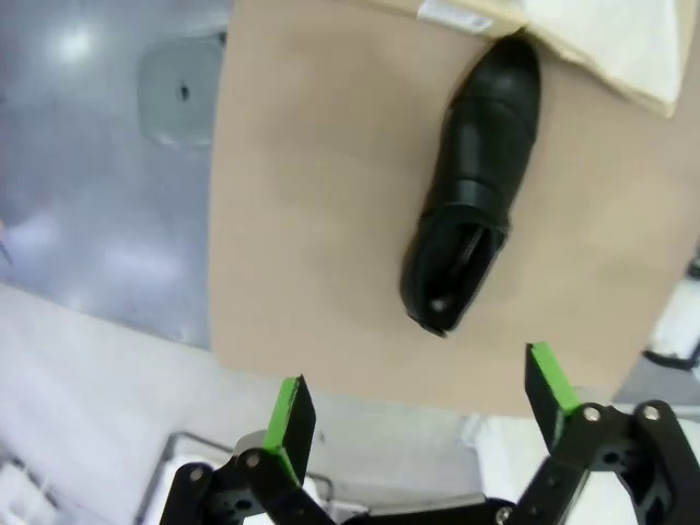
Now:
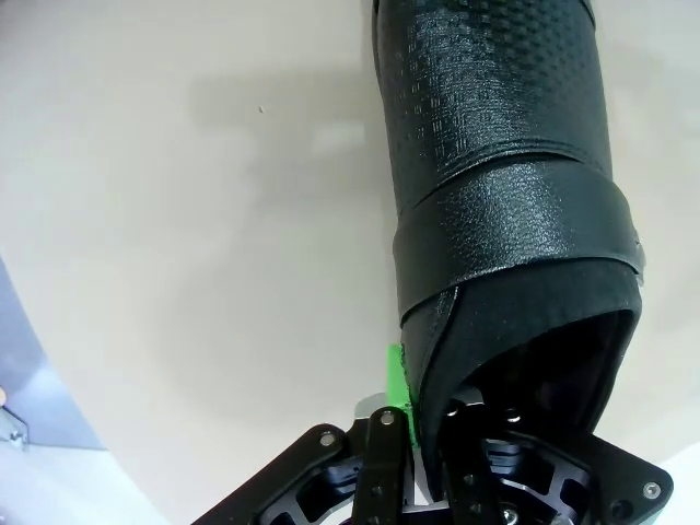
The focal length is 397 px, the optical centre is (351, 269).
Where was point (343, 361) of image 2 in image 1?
[375, 241]
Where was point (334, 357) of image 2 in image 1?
[372, 237]
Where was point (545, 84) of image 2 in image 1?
[492, 161]
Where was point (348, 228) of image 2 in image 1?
[404, 182]
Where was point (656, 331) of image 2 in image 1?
[535, 304]
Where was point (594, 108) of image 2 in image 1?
[509, 174]
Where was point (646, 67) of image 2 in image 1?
[566, 166]
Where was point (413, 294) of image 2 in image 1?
[428, 205]
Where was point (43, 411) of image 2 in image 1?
[31, 254]
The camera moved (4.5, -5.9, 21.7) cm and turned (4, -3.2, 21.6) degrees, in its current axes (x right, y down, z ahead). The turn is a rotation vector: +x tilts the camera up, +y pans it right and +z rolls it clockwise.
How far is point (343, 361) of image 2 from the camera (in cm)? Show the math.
Same point in image 1: (375, 241)
Lens distortion: small
With the camera's turn undone = (375, 241) rotated by (-4, 3.2, -21.6) degrees = (390, 257)
Parallax in y = 257 - 361 = -104 px
Pixels from centre = 257 - 269 = -12 px
Depth = (focal length × move down - pixels from centre × move ahead) / parallax = (397 × (-5.9) - (-12) × 21.7) / (-104) = (-2342.3 - (-260.4)) / (-104) = -2081.9 / (-104) = 20.0 cm
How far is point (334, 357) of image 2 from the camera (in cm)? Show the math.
Same point in image 1: (372, 237)
Lens distortion: small
With the camera's turn undone = (372, 237) rotated by (-4, 3.2, -21.6) degrees = (386, 254)
Parallax in y = 254 - 357 = -103 px
Pixels from centre = 254 - 269 = -15 px
Depth = (focal length × move down - pixels from centre × move ahead) / parallax = (397 × (-5.9) - (-15) × 21.7) / (-103) = (-2342.3 - (-325.5)) / (-103) = -2016.8 / (-103) = 19.6 cm
